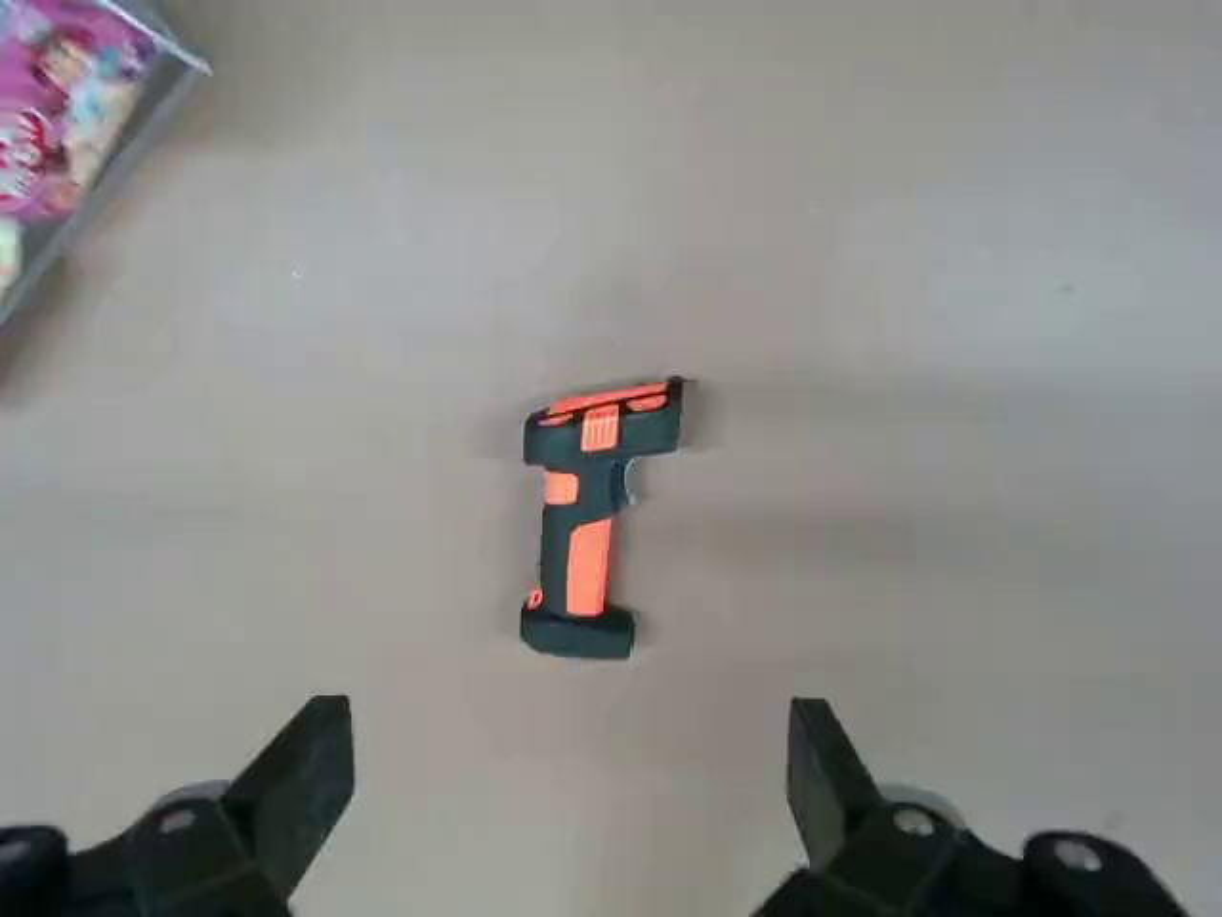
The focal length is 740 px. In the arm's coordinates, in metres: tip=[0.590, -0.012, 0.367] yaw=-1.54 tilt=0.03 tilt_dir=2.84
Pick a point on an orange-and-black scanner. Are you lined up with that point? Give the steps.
Orange-and-black scanner: at (581, 514)
Going straight down, the gripper lands at: (614, 471)
Offset right in the picture: about -0.022 m
Offset up in the picture: about -0.028 m
Picture right, in the arm's axes = (cos(yaw), sin(yaw)) = (cos(-1.54), sin(-1.54)) = (0.031, -1.000)
Picture up, in the arm's axes = (-sin(yaw), cos(yaw)) = (1.000, 0.031)
Move = offset right * picture right + offset up * picture up = -0.022 * (0.031, -1.000) + (-0.028) * (1.000, 0.031) = (-0.029, 0.021) m
New position = tip + move = (0.590, -0.012) + (-0.029, 0.021) = (0.561, 0.009) m
Distance to move = sqrt((-0.029)^2 + 0.021^2) = 0.036 m
Lined up (within 0.02 m)? 0.036 >= 0.02, so no
